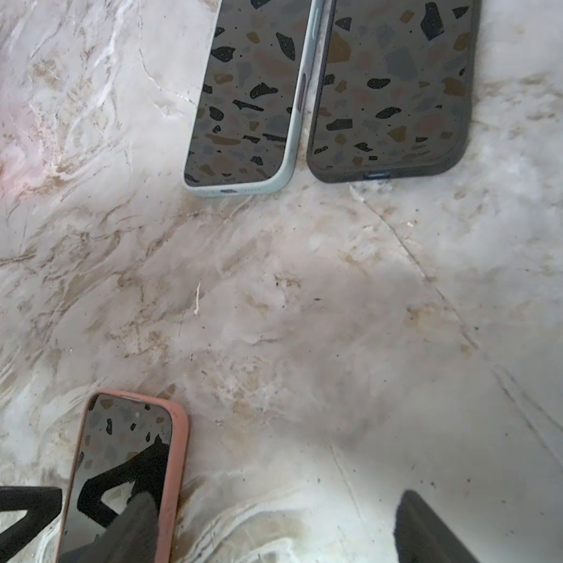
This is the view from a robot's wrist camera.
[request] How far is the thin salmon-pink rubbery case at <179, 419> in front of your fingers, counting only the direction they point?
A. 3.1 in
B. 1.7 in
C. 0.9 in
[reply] A
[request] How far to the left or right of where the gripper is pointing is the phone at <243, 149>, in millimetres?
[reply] 17 mm left
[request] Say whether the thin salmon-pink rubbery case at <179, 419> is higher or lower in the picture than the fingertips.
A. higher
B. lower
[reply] A
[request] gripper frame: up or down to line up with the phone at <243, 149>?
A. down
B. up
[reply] B
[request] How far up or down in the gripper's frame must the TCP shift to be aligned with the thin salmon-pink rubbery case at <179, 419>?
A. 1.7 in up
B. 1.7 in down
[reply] B
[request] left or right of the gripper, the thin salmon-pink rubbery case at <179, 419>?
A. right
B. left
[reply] B
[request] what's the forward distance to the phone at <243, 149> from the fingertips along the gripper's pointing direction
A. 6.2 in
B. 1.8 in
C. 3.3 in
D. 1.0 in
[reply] A
